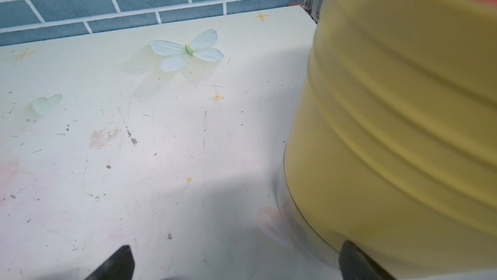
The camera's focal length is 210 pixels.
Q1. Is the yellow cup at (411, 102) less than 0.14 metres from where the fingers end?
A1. yes

